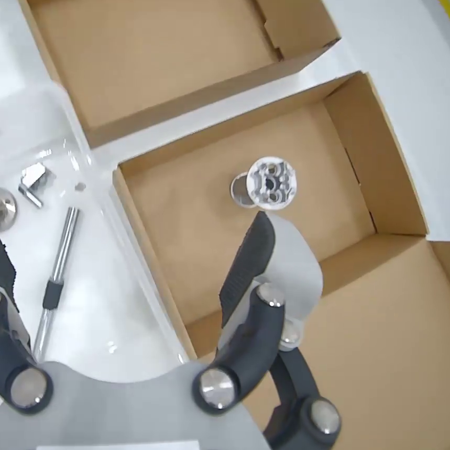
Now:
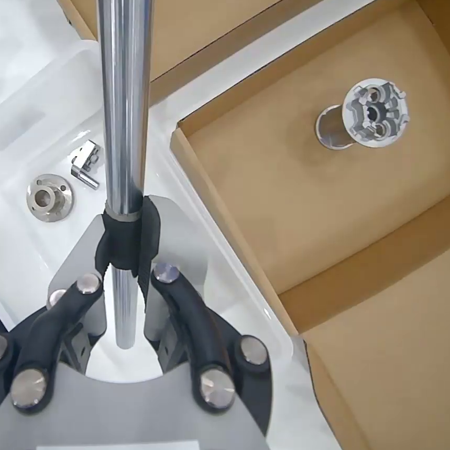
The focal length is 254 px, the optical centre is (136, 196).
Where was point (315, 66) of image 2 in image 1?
[237, 138]
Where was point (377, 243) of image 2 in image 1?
hidden
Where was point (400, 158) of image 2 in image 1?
[294, 221]
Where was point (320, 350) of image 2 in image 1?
hidden
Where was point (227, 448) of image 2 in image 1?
on the gripper
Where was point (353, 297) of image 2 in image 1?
hidden
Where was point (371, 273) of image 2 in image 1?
hidden
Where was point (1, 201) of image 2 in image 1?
out of view
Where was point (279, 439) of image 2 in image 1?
out of view
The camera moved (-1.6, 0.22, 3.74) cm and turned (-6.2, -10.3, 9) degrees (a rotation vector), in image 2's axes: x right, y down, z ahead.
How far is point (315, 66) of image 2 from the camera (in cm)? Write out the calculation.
In image 1: (237, 138)
Lens distortion: too large to triangulate
Estimated depth ≈ 25.9 cm
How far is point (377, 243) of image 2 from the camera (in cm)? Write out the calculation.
In image 1: hidden, so can't triangulate
Estimated depth ≈ 26.3 cm
